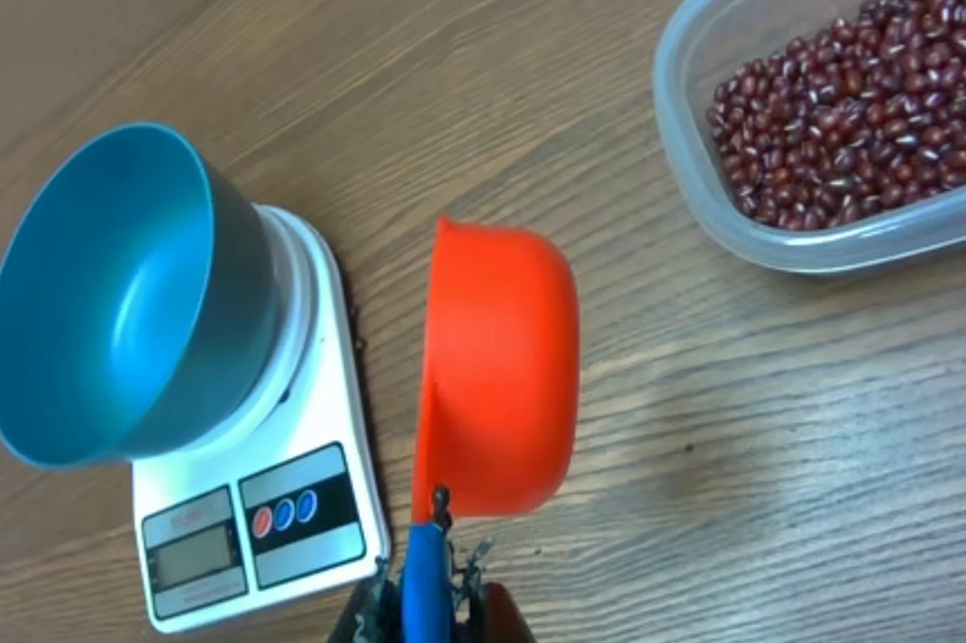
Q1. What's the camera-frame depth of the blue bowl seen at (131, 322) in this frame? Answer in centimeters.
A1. About 41.2 cm from the camera.

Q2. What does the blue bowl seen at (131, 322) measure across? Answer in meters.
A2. About 0.163 m.

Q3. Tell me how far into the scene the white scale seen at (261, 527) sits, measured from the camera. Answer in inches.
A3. That's 14.1 in.

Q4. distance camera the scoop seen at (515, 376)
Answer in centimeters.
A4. Looks like 13.6 cm.

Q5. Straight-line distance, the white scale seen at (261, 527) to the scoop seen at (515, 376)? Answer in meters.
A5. About 0.260 m, straight-line.

